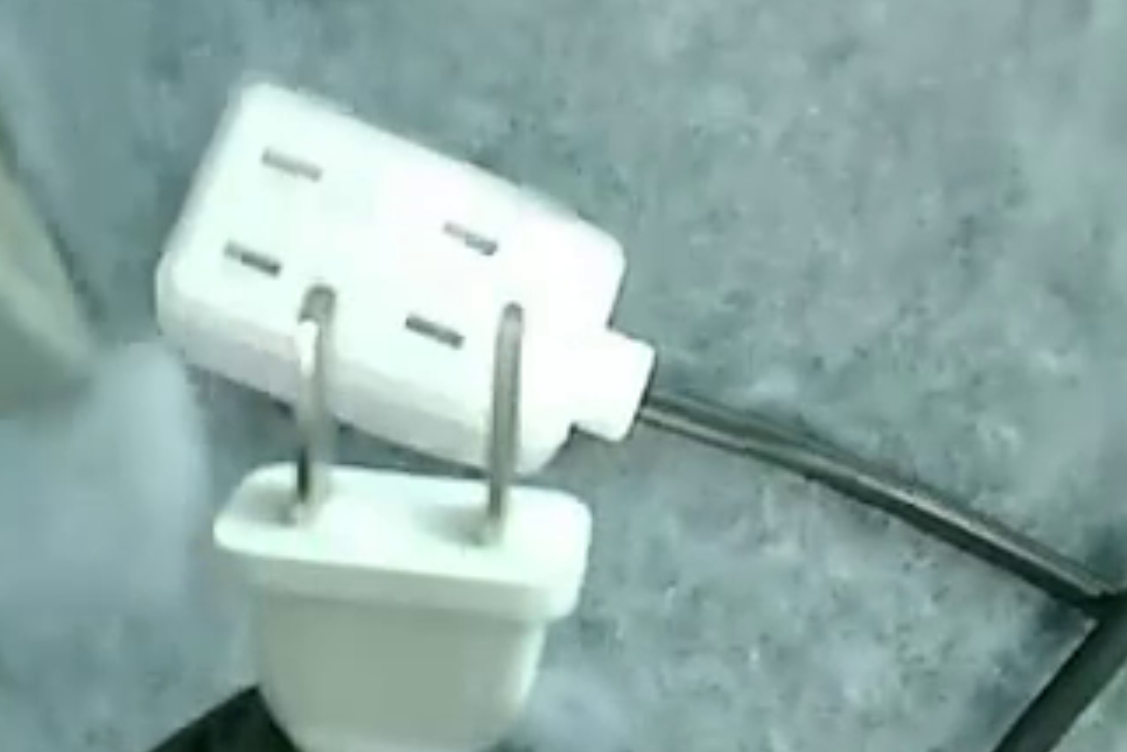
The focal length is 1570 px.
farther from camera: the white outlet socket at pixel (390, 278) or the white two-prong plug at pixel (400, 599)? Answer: The white outlet socket.
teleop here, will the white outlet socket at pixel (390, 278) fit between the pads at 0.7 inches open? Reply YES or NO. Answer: NO.
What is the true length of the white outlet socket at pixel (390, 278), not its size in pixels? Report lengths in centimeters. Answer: 5.6 centimeters.
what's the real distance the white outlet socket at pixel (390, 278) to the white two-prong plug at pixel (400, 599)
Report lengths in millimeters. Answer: 81 millimeters.
